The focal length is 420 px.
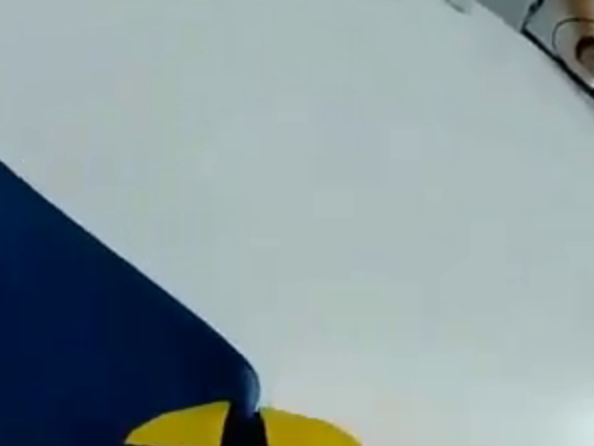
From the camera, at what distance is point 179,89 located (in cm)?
19.9

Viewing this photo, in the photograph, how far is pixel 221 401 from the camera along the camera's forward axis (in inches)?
4.45

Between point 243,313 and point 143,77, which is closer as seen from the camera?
point 243,313

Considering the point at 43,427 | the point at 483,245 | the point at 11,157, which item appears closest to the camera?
the point at 43,427

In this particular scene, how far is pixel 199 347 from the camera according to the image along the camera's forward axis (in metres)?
0.121

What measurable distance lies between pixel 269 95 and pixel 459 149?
0.155 meters

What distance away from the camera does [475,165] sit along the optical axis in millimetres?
297

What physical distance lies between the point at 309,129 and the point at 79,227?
0.136 m

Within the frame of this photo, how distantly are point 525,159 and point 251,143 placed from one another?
29.3 cm

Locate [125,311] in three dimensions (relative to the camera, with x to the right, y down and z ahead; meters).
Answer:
(-0.051, 0.027, 0.118)

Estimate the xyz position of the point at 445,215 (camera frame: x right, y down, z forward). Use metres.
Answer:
(0.088, -0.004, 0.241)

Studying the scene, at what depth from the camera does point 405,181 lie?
239 millimetres

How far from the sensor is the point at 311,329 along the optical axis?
6.21 inches

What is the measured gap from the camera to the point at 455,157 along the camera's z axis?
11.30 inches

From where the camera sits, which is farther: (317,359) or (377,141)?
(377,141)

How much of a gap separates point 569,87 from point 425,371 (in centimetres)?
91.6

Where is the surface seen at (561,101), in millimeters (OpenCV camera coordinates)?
(479, -210, 625)

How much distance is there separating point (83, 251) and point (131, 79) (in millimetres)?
105

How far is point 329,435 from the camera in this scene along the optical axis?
91 millimetres

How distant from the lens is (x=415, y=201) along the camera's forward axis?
0.765 feet

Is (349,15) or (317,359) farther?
(349,15)

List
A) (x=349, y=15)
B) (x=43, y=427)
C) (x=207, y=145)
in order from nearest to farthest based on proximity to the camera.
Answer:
(x=43, y=427), (x=207, y=145), (x=349, y=15)

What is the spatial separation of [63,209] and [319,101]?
6.40 inches
